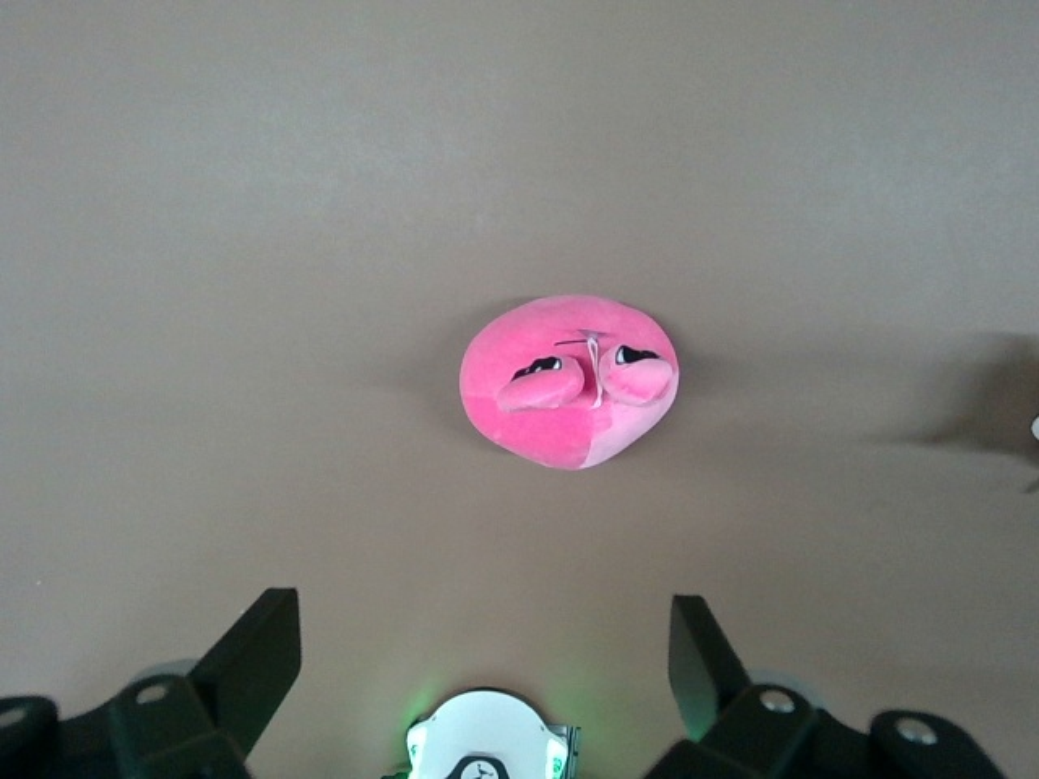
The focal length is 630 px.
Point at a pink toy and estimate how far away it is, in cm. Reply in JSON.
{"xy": [569, 378], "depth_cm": 43.6}
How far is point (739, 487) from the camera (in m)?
0.641
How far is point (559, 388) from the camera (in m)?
0.432
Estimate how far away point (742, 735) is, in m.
0.098
